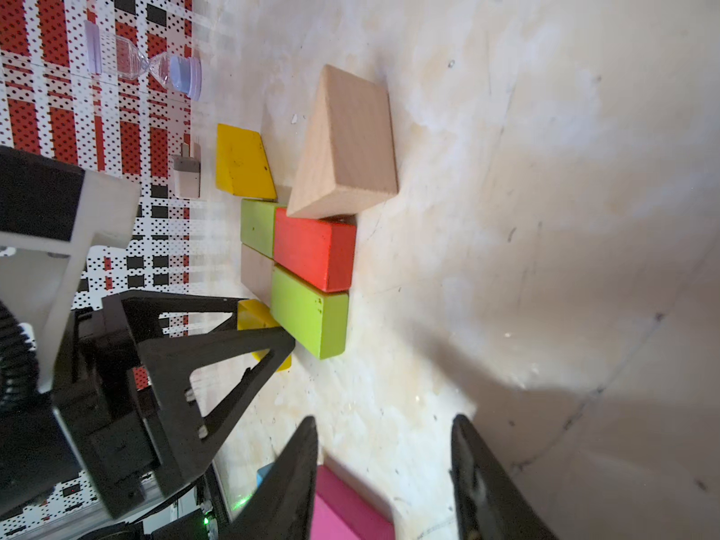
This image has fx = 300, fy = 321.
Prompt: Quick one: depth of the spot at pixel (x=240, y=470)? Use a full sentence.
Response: The spot at pixel (x=240, y=470) is at a depth of 314 mm.

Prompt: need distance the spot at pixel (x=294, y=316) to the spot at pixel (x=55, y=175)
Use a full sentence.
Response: The 3D distance between the spot at pixel (x=294, y=316) and the spot at pixel (x=55, y=175) comes to 112 mm.

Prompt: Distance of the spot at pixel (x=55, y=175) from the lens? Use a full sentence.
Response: The camera is separated from the spot at pixel (x=55, y=175) by 129 mm.

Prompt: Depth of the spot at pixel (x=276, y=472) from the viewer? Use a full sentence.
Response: The z-distance from the camera to the spot at pixel (x=276, y=472) is 76 mm.

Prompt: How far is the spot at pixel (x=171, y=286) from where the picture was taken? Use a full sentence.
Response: In camera coordinates, the spot at pixel (x=171, y=286) has a depth of 557 mm.

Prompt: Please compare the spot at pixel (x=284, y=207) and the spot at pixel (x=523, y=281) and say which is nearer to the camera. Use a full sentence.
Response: When the spot at pixel (x=284, y=207) and the spot at pixel (x=523, y=281) are compared by distance to the camera, the closer is the spot at pixel (x=523, y=281).

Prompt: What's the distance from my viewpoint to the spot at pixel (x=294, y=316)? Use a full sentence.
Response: Seen from the camera, the spot at pixel (x=294, y=316) lies at a depth of 164 mm.

